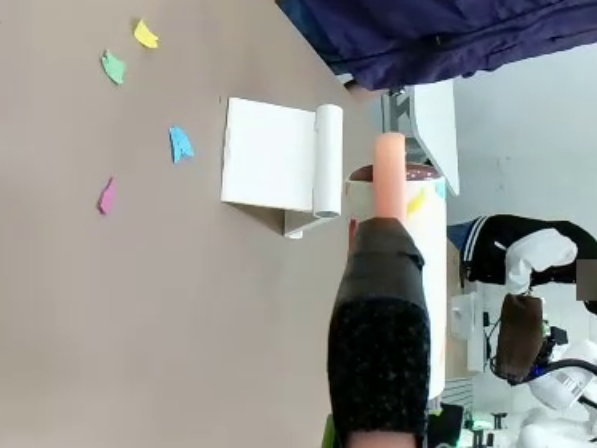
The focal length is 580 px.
How far from point x=535, y=328 is point x=354, y=60, in centimeters? Leave out the unit.
59.1
How much more distant from the viewpoint is point x=474, y=178 than point x=354, y=60, in centimeters? Leave out the unit.
324.4
nearer the camera? point x=292, y=197 or point x=48, y=258
point x=48, y=258
How far away from the viewer does point x=80, y=292 sit, in centimeters? Leave out the unit.
35.2
How much distance separates the camera from point x=535, y=328, in centimeters? Leave out the unit.
101.5
